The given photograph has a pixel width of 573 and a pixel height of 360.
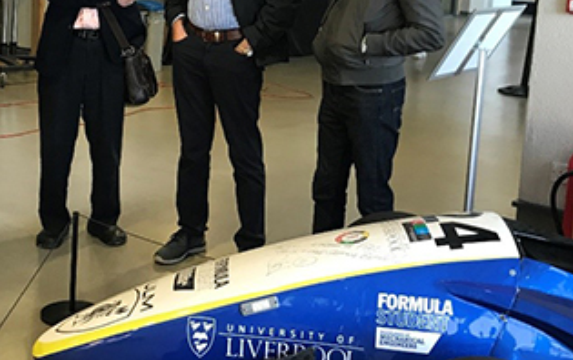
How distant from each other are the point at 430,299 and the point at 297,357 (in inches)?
13.9

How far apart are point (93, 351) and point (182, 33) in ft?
6.26

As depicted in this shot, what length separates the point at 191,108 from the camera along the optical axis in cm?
428

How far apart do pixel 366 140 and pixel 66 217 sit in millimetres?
1416

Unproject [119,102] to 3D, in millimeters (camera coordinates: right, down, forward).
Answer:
(-700, -323, 4383)

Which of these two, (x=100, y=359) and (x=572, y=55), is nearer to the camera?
(x=100, y=359)

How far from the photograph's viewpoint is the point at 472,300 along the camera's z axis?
254 cm

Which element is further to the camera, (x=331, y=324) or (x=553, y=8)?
(x=553, y=8)

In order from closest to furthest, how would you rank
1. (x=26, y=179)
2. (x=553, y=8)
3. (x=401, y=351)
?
(x=401, y=351), (x=553, y=8), (x=26, y=179)

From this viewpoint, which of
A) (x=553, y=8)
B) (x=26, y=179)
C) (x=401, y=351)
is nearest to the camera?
(x=401, y=351)

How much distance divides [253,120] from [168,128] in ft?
9.83

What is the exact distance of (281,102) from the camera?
326 inches

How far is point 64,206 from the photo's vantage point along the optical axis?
14.5ft

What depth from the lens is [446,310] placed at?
2.52m

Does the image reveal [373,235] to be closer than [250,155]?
Yes

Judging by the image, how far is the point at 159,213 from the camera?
16.9ft

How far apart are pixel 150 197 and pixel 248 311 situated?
296cm

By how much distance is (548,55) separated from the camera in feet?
14.0

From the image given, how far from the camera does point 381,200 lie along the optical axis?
3933mm

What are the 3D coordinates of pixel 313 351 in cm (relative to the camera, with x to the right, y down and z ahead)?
(6, 40, 245)

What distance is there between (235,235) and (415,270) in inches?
78.4

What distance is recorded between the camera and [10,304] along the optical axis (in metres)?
3.83

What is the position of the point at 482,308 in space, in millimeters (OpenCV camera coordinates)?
(465, 303, 2526)
